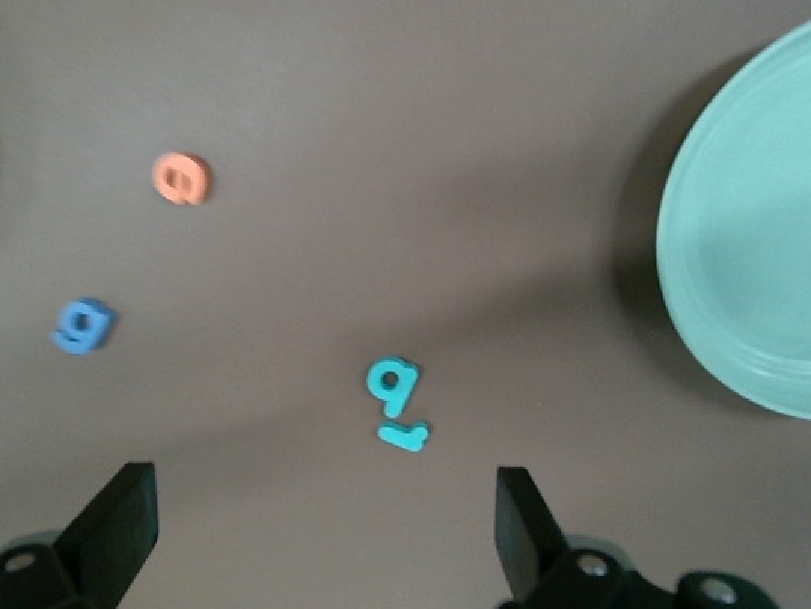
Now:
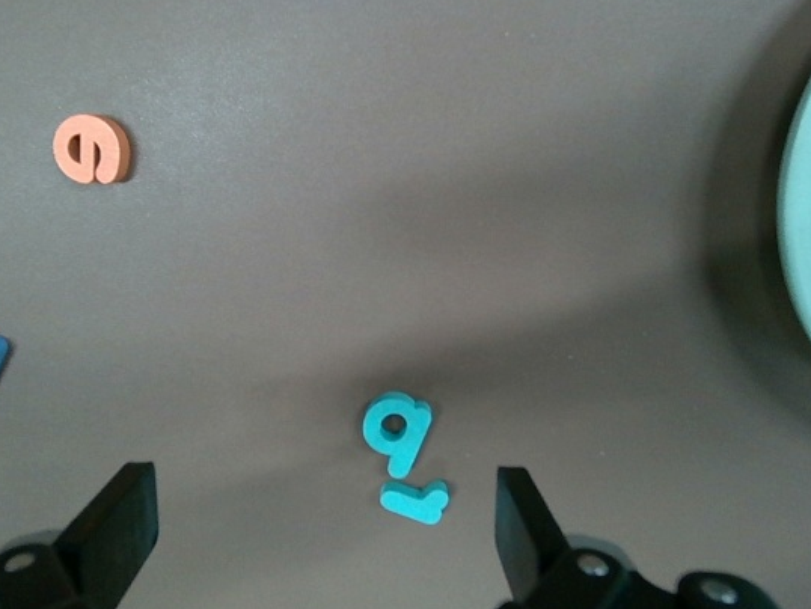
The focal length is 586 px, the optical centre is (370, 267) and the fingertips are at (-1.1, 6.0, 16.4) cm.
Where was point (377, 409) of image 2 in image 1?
[378, 367]
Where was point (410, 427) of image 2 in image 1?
[401, 382]
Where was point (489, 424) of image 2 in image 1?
[458, 381]
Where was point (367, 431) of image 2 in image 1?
[370, 383]
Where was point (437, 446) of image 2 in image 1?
[421, 396]
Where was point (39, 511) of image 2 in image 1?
[132, 436]
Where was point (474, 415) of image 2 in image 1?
[448, 374]
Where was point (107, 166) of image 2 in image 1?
[192, 190]
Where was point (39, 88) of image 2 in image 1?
[144, 132]
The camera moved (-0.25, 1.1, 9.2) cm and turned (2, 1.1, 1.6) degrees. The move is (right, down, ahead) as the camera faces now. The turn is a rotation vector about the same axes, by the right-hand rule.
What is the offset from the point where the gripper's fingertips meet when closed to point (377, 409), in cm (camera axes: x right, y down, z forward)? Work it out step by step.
Match in image 1: (378, 367)
Lens distortion: small
Without the rotation = (378, 367) rotated by (-2, -1.1, -1.6) degrees = (370, 388)
Shift in y = 388 - 409 = -21 px
Pixels from centre = 388 - 267 = 121 px
Depth = (focal length · move down - pixels from centre · move ahead) / shift = (586 · 1.1 - 121 · 9.2) / (-21) = (644.6 - 1113.2) / (-21) = -468.6 / (-21) = 22.3 cm
Right of the camera = (x - centre x) · depth / focal length = (377 - 370) · 22.3 / 586 = 0.3 cm
Down from the camera = (y - centre y) · depth / focal length = (409 - 267) · 22.3 / 586 = 5.4 cm
From the fingertips = (right, down, depth) - fingertips = (0.3, 5.4, 22.3) - (-1.1, 6.0, 16.4) = (1.4, -0.6, 5.9) cm
Between the fingers? no
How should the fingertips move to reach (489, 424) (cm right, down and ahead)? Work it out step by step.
Match in image 1: (458, 381)
Lens distortion: small
Without the rotation = (458, 381) rotated by (-2, -1.1, -1.6) degrees = (451, 400)
Shift in x = 451 - 489 = -38 px
Pixels from centre = 451 - 370 = 81 px
Depth = (focal length · move right - pixels from centre · move ahead) / shift = (586 · (-0.25) - 81 · 9.2) / (-38) = (-146.5 - 745.2) / (-38) = -891.7 / (-38) = 23.5 cm
Right of the camera = (x - centre x) · depth / focal length = (489 - 370) · 23.5 / 586 = 4.8 cm
Down from the camera = (y - centre y) · depth / focal length = (424 - 267) · 23.5 / 586 = 6.3 cm
From the fingertips = (right, down, depth) - fingertips = (4.8, 6.3, 23.5) - (-1.1, 6.0, 16.4) = (5.9, 0.3, 7.1) cm
Between the fingers? no
